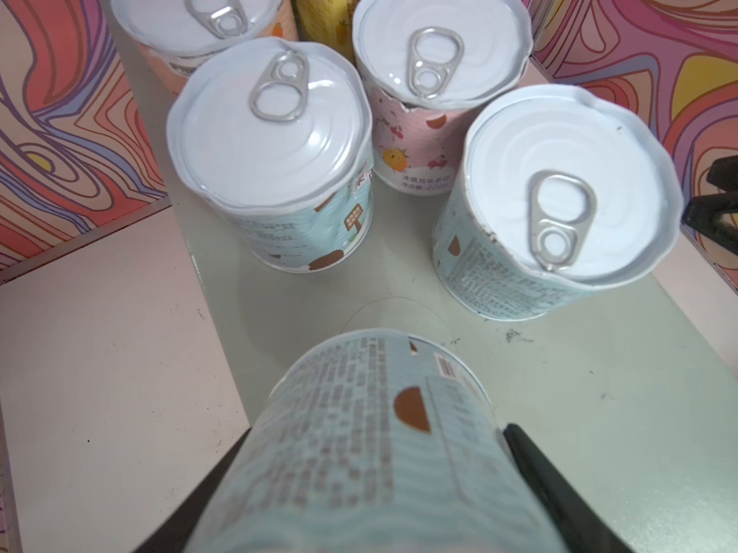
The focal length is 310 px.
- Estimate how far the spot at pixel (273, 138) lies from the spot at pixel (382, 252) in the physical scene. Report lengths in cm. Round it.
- 8 centimeters
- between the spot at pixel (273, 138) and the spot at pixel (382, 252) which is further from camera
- the spot at pixel (382, 252)
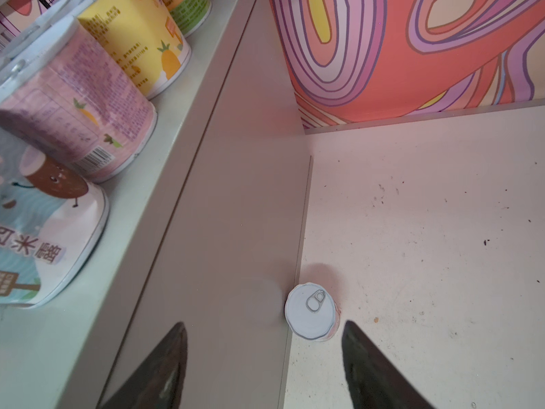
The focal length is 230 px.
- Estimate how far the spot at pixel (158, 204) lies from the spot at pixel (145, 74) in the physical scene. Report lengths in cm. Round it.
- 11 centimeters
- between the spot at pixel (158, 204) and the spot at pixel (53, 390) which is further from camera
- the spot at pixel (158, 204)
